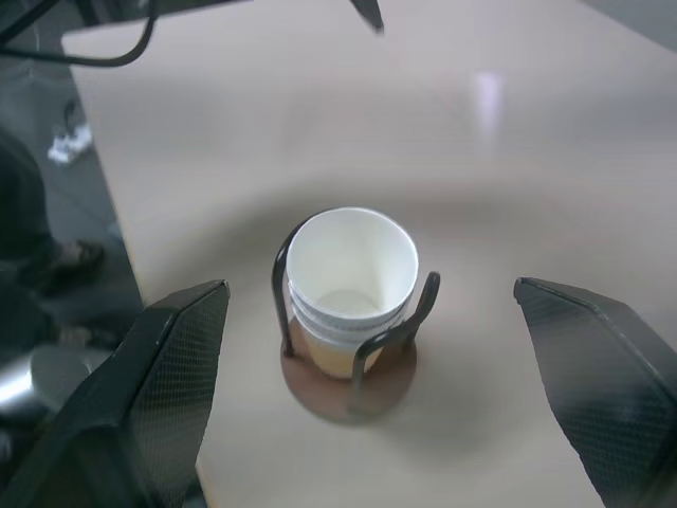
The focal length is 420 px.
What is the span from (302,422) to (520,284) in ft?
0.76

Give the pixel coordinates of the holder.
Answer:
[349, 385]

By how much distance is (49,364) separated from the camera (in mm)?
436

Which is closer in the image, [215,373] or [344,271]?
[215,373]

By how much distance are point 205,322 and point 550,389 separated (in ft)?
0.24

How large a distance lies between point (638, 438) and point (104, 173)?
0.48 metres

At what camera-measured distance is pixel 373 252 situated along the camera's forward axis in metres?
0.25

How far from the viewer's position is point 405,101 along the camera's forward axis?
0.51 m

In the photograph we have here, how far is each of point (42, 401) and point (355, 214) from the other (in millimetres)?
383

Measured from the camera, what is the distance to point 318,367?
0.31 meters

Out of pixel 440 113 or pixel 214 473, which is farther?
pixel 440 113

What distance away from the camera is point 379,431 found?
0.29 m

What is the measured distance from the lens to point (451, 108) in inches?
19.71

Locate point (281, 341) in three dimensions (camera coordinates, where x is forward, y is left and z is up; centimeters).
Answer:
(32.7, 4.0, -6.9)

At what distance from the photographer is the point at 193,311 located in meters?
0.08

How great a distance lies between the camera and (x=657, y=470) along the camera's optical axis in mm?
61

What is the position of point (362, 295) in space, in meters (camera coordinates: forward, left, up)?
(0.271, -0.019, -0.027)

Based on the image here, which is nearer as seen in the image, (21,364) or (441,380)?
(441,380)
